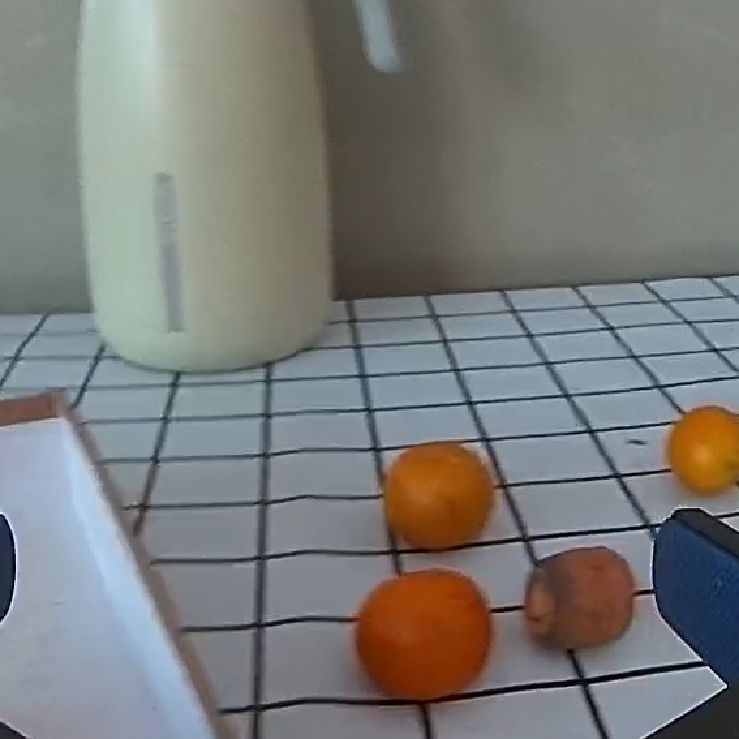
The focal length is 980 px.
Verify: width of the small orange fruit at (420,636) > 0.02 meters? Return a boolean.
True

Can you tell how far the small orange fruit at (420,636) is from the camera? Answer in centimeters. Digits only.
25.2

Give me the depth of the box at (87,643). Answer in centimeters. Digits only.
28.4

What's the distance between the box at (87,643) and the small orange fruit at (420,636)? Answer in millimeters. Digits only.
107

